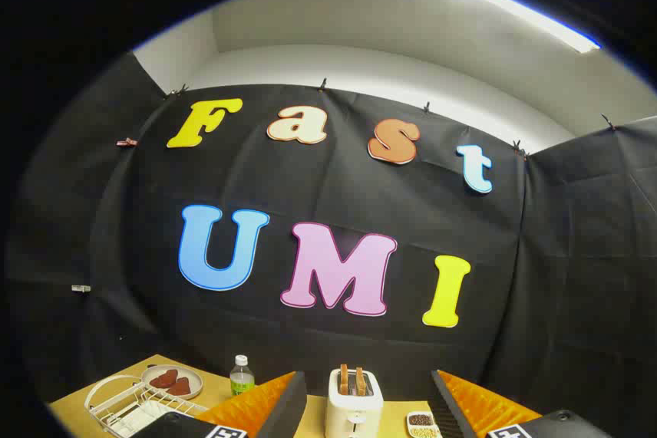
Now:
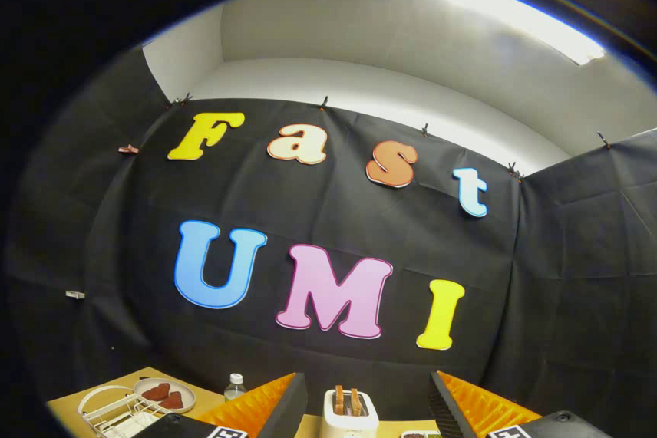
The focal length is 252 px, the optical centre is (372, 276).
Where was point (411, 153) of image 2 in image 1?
[413, 130]
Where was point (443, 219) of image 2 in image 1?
[447, 195]
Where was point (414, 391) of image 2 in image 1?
[420, 369]
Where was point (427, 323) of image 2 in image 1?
[432, 299]
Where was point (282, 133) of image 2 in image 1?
[281, 115]
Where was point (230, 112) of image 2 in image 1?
[228, 98]
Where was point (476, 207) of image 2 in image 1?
[481, 183]
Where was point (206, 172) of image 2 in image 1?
[205, 157]
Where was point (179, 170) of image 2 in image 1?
[179, 158]
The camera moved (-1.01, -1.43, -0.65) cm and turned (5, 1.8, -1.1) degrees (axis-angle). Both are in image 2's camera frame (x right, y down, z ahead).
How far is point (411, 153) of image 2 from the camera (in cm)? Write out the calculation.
In image 1: (413, 130)
Lens distortion: too large to triangulate
Depth by eye ≈ 88.6 cm
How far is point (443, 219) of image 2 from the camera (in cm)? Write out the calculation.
In image 1: (447, 195)
Lens distortion: too large to triangulate
Depth by eye ≈ 90.1 cm
